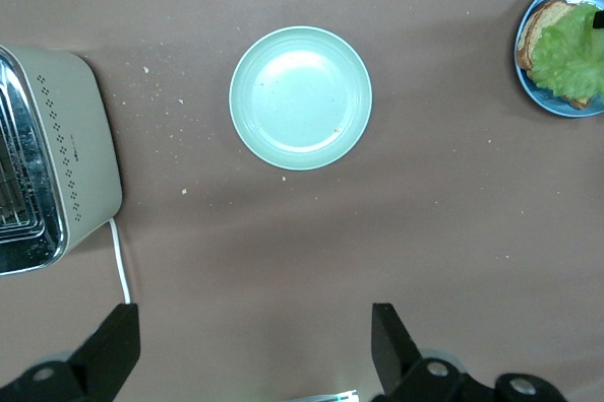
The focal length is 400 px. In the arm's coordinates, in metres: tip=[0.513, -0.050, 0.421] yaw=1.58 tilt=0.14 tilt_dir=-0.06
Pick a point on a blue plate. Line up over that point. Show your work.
Blue plate: pixel (300, 92)
Going straight down, the gripper lands at: (277, 141)
Error right in the picture ~ 0.035 m
Error up in the picture ~ 0.069 m
Picture right, in the arm's axes = (cos(yaw), sin(yaw)) = (cos(1.58), sin(1.58)) = (-0.009, 1.000)
Picture up, in the arm's axes = (-sin(yaw), cos(yaw)) = (-1.000, -0.009)
Move = error right * picture right + error up * picture up = 0.035 * (-0.009, 1.000) + 0.069 * (-1.000, -0.009) = (-0.069, 0.034) m
Target = tip + move = (0.513, -0.050) + (-0.069, 0.034) = (0.444, -0.016) m
Distance to move = sqrt((-0.069)**2 + 0.034**2) = 0.077 m
Lined up before the move (within 0.02 m)? 0.077 >= 0.02, so no
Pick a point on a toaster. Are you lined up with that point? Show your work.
Toaster: pixel (31, 125)
Going straight down, the gripper lands at: (277, 141)
Error right in the picture ~ -0.244 m
Error up in the picture ~ 0.051 m
Picture right, in the arm's axes = (cos(yaw), sin(yaw)) = (cos(1.58), sin(1.58)) = (-0.009, 1.000)
Picture up, in the arm's axes = (-sin(yaw), cos(yaw)) = (-1.000, -0.009)
Move = error right * picture right + error up * picture up = -0.244 * (-0.009, 1.000) + 0.051 * (-1.000, -0.009) = (-0.049, -0.244) m
Target = tip + move = (0.513, -0.050) + (-0.049, -0.244) = (0.464, -0.294) m
Distance to move = sqrt((-0.049)**2 + (-0.244)**2) = 0.249 m
Lined up (within 0.02 m)? 0.249 >= 0.02, so no
